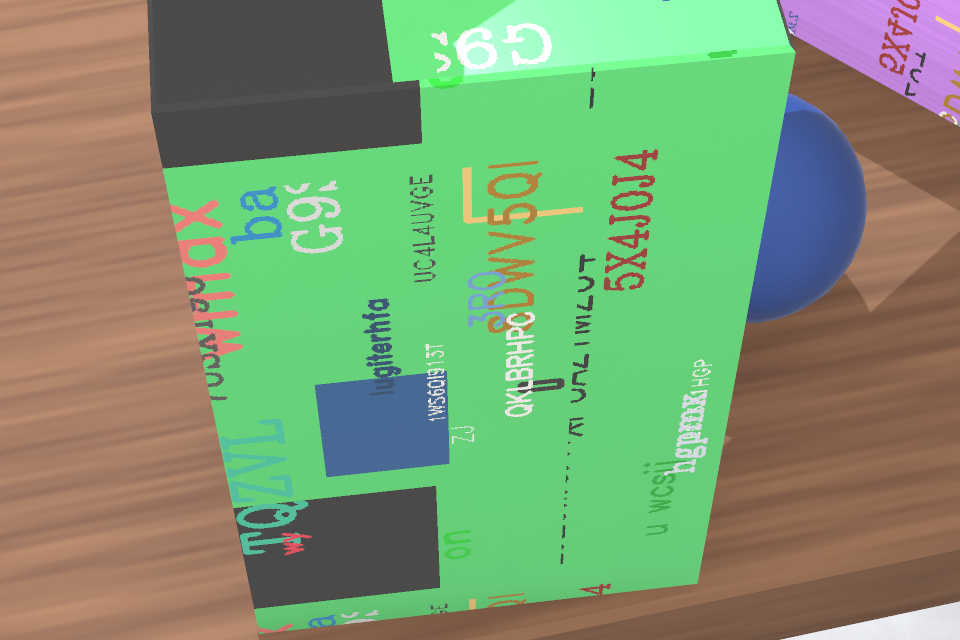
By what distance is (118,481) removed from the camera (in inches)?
16.68

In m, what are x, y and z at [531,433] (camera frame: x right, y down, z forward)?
(0.009, 0.021, 0.352)

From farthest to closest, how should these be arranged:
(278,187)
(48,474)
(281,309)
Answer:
(48,474)
(281,309)
(278,187)

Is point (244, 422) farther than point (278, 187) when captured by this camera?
Yes

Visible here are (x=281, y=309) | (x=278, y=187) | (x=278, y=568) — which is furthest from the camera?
(x=278, y=568)

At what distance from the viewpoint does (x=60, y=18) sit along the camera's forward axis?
50.7 cm

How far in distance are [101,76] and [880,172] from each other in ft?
0.65

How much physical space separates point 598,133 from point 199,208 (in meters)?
0.06

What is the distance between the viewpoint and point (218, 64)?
276mm

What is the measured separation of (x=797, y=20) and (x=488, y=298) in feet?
0.69

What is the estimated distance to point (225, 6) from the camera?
283 mm

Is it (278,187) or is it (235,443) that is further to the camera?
(235,443)

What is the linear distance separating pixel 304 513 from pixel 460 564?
1.56 inches

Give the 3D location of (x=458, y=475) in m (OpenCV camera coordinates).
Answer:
(-0.004, 0.029, 0.360)

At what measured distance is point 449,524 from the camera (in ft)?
1.23

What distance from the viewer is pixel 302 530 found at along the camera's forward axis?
36.9 cm

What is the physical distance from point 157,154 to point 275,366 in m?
0.17

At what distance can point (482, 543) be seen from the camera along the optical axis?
38.2cm

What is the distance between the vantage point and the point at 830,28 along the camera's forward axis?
19.31 inches

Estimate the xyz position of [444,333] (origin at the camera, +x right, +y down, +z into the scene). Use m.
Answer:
(-0.006, 0.002, 0.323)

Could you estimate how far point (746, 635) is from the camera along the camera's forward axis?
42.6 centimetres

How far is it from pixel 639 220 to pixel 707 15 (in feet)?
0.12

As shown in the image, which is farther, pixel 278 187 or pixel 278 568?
pixel 278 568
